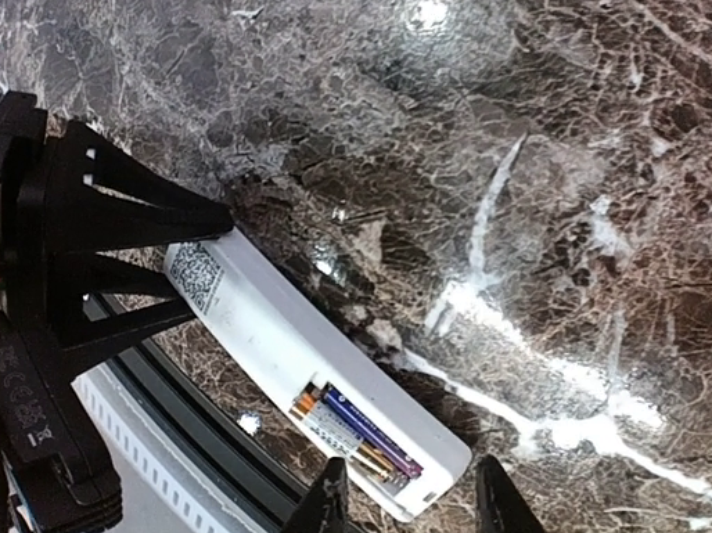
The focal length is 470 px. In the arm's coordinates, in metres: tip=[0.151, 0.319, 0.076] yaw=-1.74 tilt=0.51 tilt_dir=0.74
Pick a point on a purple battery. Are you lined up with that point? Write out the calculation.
Purple battery: at (337, 402)
Spot straight below the gripper: (492, 364)
Offset right in the image ≈ -0.048 m
Offset up in the image ≈ -0.014 m
Image right, in the arm's axes = (cos(yaw), sin(yaw)) = (cos(-1.74), sin(-1.74)) = (-0.168, -0.986)
Image up, in the arm's axes = (-sin(yaw), cos(yaw)) = (0.986, -0.168)
Move = offset right · image right + offset up · image up = -0.048 · (-0.168, -0.986) + (-0.014) · (0.986, -0.168) = (-0.006, 0.050) m
Target = tip + move = (0.151, 0.319) + (-0.006, 0.050) = (0.145, 0.369) m
Distance to move = √((-0.006)² + 0.050²) = 0.050 m
Lined up (within 0.02 m)? 0.050 ≥ 0.02, so no
